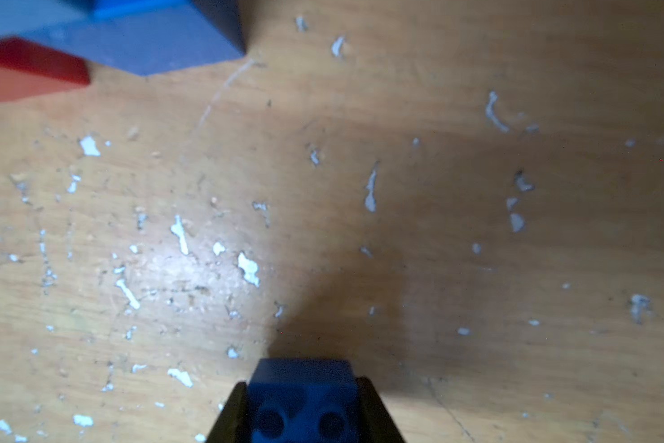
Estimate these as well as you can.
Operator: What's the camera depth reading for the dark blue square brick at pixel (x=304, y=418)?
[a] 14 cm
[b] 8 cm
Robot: b
